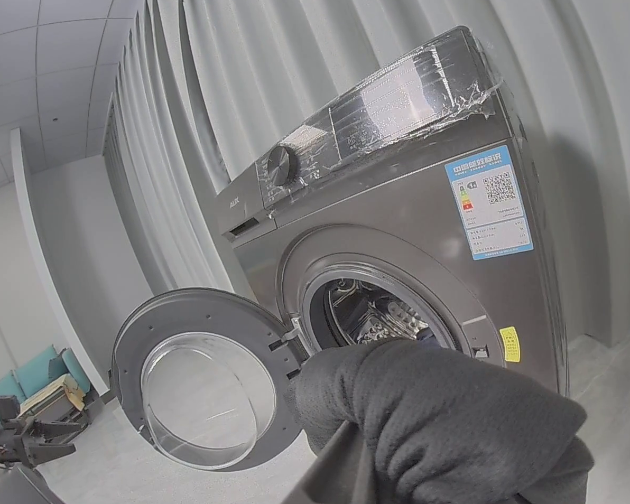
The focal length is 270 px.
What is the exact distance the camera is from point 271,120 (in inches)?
44.15

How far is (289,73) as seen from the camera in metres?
1.012

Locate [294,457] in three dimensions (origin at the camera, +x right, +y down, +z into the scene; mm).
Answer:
(-112, 722, 858)

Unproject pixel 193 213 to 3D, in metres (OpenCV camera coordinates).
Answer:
(-0.703, -0.216, 1.582)

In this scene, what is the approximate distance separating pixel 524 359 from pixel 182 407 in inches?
26.19

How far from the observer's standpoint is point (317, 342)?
562mm

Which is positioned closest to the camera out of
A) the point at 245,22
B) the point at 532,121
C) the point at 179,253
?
the point at 532,121

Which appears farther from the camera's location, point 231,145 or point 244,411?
point 231,145

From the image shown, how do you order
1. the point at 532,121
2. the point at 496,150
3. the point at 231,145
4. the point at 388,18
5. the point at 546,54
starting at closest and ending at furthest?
the point at 496,150, the point at 546,54, the point at 532,121, the point at 388,18, the point at 231,145

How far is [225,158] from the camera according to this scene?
140.8 cm

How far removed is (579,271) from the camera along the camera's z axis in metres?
0.587

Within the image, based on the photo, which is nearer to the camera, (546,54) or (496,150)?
(496,150)

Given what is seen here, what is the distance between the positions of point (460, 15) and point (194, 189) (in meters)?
1.430

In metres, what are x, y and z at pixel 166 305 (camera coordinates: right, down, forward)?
(-0.302, 0.103, 0.541)

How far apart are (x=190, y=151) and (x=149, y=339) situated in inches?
48.69

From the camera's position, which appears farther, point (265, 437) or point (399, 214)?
point (265, 437)

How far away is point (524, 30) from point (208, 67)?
4.688 feet

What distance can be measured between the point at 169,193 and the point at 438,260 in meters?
1.901

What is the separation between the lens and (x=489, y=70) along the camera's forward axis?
0.194 meters

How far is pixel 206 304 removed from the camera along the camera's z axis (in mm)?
550

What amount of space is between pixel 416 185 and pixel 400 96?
0.097 m

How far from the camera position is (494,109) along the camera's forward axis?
0.198 metres

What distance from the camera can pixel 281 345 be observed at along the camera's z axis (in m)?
0.572
